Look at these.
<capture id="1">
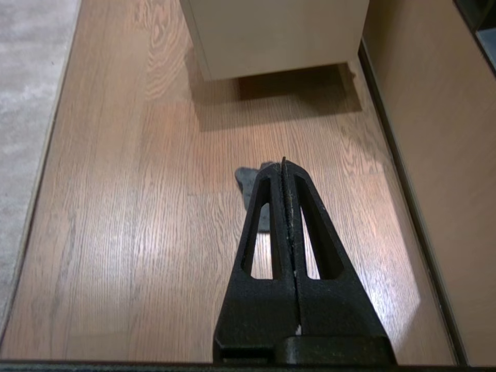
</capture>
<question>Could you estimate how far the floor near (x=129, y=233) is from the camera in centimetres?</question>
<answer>77.9 centimeters</answer>
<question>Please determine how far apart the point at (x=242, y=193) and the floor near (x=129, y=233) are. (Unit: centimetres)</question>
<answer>27.9 centimeters</answer>
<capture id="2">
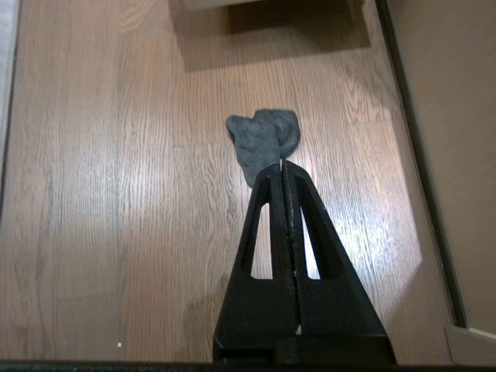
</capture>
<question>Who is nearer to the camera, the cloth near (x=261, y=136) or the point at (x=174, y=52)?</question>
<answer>the cloth near (x=261, y=136)</answer>
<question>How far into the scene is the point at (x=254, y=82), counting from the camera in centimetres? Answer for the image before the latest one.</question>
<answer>94.3 centimeters</answer>
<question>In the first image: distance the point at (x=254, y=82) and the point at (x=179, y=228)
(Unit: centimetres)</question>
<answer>46.3 centimeters</answer>
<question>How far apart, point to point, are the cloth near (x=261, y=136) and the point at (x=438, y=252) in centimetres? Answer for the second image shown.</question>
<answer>40.5 centimeters</answer>
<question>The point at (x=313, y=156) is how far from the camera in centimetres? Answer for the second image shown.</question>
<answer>69.0 centimeters</answer>
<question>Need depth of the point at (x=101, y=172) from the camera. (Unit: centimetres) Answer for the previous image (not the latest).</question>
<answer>86.4 centimeters</answer>
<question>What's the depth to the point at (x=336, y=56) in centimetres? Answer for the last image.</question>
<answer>74.7 centimeters</answer>
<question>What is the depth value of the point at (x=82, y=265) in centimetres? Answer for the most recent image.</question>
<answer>68.1 centimeters</answer>
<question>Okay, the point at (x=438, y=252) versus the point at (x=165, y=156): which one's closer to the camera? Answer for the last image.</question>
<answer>the point at (x=438, y=252)</answer>
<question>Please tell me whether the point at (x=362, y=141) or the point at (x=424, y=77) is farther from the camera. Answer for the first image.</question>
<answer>the point at (x=362, y=141)</answer>
